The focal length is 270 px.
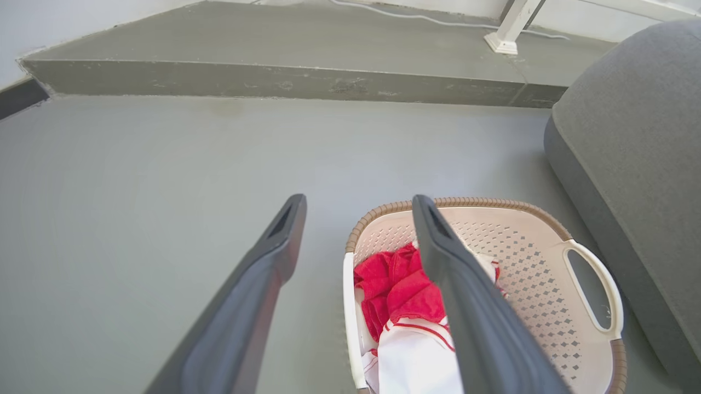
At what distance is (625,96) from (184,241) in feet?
2.25

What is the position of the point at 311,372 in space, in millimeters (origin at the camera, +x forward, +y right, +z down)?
(322, -46, 226)

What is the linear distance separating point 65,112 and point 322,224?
1.712 ft

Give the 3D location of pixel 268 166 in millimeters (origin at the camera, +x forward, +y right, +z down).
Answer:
(472, -143, -39)

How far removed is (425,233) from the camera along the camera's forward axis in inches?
3.50

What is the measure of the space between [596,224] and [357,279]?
1.374 ft

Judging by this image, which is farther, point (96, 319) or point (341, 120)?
point (341, 120)

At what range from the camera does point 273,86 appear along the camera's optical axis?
0.54 m

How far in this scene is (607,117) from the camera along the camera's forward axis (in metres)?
0.40

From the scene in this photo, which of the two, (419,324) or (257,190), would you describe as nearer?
(419,324)

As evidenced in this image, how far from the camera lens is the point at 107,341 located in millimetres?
306

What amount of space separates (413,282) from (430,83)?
0.44 meters

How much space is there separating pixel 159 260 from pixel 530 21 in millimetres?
1102

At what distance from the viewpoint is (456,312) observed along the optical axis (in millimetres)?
67

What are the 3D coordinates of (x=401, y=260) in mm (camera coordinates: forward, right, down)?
(374, 74, 102)

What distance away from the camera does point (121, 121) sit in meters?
0.47

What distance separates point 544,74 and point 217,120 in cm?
77.7

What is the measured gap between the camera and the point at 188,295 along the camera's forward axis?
1.140 feet

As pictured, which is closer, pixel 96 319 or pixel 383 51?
pixel 96 319

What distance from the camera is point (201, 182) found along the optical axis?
437mm

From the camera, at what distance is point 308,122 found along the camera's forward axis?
54.3 centimetres
